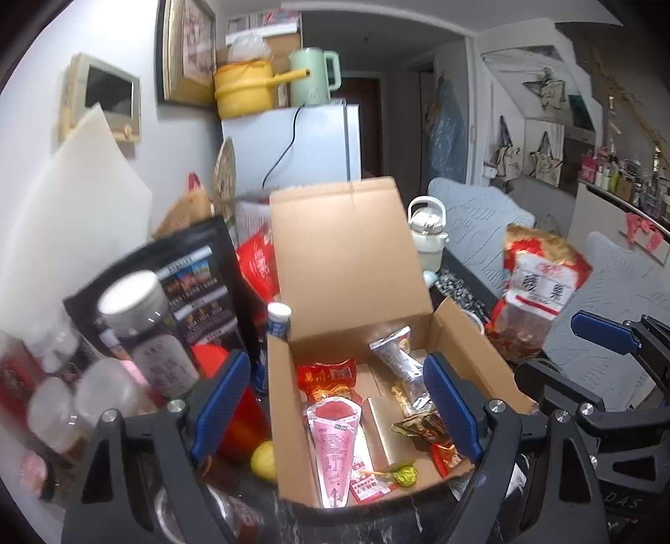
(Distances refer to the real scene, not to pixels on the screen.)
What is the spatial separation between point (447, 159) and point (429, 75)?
1.347m

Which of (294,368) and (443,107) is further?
(443,107)

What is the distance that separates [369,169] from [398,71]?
158.3 centimetres

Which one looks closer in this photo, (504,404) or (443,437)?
(504,404)

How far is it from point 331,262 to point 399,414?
24.1 centimetres

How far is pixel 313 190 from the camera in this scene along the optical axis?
42.6 cm

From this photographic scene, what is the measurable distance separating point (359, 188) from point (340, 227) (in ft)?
0.292

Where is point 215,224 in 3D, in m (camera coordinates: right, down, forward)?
(-0.145, -0.072, 0.286)

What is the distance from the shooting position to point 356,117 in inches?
32.08

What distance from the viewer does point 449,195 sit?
79.0 cm

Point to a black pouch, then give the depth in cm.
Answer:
(196,285), 27.9 cm

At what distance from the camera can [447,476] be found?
235mm

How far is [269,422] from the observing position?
1.080 feet

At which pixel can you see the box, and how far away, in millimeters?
(360, 260), 398 millimeters

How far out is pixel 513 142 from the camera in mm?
1502

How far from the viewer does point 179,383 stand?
0.602ft

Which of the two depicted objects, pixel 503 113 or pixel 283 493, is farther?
pixel 503 113

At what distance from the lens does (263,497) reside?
0.233 meters

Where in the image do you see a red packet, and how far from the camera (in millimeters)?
(330, 377), 348 millimeters

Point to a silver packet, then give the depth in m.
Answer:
[398,356], 0.341 m

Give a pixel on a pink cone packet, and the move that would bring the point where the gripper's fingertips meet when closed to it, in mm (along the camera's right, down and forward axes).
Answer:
[335,444], offset (2, 168, 149)

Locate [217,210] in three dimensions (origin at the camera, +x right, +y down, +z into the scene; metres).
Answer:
(-0.253, -0.158, 0.503)
